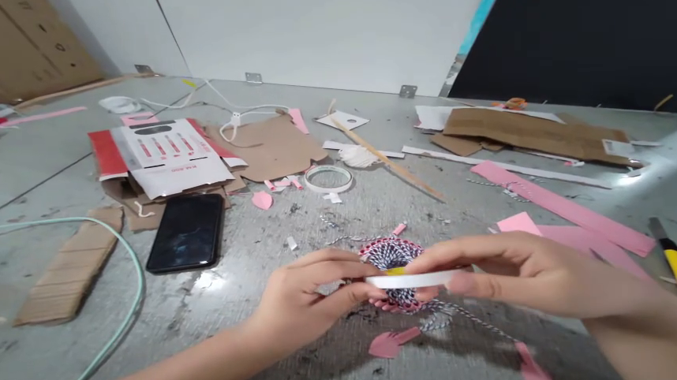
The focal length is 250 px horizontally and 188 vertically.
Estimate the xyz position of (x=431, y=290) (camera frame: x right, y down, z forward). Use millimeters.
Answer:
(68, 98, 170)

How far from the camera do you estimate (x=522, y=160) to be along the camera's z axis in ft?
1.83

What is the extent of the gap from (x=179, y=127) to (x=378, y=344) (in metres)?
0.61

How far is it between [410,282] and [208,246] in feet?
0.86

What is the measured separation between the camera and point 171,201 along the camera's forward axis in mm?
375

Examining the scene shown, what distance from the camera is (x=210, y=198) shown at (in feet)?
1.26

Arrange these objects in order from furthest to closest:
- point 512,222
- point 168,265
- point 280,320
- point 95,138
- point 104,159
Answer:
point 95,138 > point 104,159 > point 512,222 > point 168,265 > point 280,320

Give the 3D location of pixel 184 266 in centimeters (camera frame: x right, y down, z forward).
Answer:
(-19.1, 12.6, 29.5)

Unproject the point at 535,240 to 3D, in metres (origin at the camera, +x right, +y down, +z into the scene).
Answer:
(0.127, 0.044, 0.157)

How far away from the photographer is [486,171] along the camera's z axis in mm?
512

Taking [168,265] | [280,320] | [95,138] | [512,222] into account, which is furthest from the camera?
[95,138]

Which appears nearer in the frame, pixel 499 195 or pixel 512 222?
pixel 512 222

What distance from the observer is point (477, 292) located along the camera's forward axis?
0.492 feet

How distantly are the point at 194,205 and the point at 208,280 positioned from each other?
15.3 cm

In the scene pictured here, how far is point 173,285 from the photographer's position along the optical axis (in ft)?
0.91

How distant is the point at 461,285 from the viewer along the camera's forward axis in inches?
6.03

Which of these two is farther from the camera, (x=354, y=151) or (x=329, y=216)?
(x=354, y=151)

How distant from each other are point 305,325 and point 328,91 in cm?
88.9

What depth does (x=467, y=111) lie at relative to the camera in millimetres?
679

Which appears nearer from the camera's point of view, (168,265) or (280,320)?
(280,320)

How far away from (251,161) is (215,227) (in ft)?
0.68

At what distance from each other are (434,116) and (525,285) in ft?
2.13

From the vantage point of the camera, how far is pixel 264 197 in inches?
16.28
